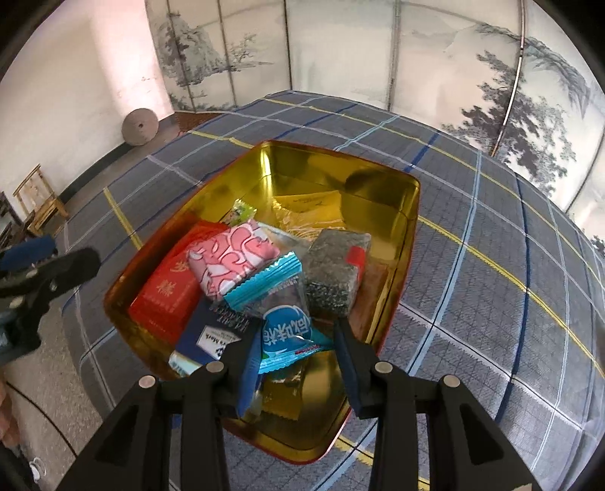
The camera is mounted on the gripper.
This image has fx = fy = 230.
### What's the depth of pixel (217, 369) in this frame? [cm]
The camera is 7.2 cm from pixel (217, 369).

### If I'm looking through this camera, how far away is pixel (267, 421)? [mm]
Depth: 122 mm.

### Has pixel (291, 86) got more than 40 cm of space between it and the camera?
yep

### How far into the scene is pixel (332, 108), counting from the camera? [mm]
The camera is 433 mm from pixel (332, 108).

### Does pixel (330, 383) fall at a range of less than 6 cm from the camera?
nope

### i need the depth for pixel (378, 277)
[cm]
Approximately 16.0 cm.

